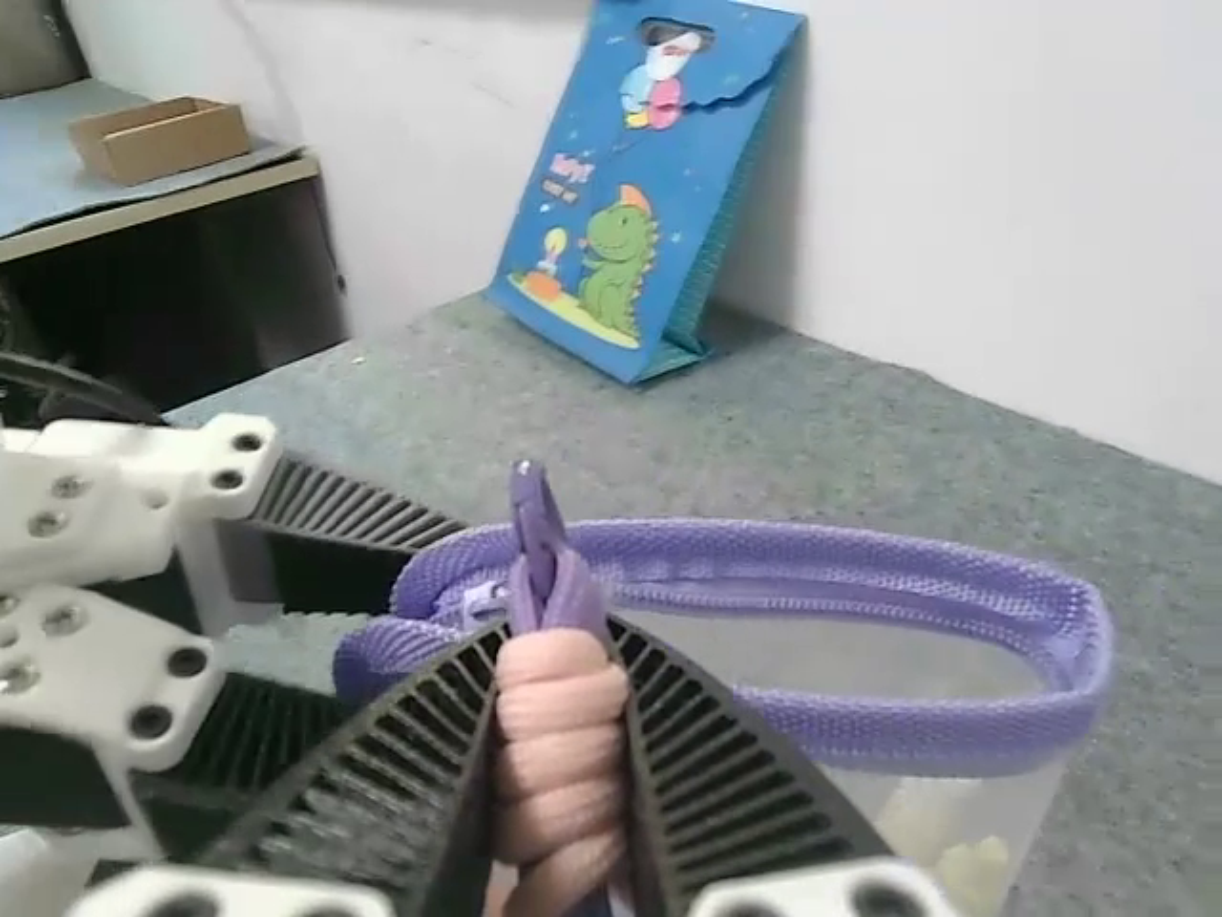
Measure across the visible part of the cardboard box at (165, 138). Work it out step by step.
Actual size: about 21.5 cm
Edges: (82, 156), (245, 122)
Size in the image = sqrt((245 - 82)^2 + (156 - 122)^2) = 167 px
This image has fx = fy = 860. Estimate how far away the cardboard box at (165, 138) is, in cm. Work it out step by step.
Distance = focal length * actual size / size in the image = 860 * 21.5 / 167 = 110.7 cm
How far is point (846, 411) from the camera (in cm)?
56.4
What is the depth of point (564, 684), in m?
0.109
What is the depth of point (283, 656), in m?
0.424
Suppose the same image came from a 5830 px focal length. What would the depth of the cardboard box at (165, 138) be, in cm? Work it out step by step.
Distance = focal length * actual size / size in the image = 5830 * 21.5 / 167 = 750.6 cm
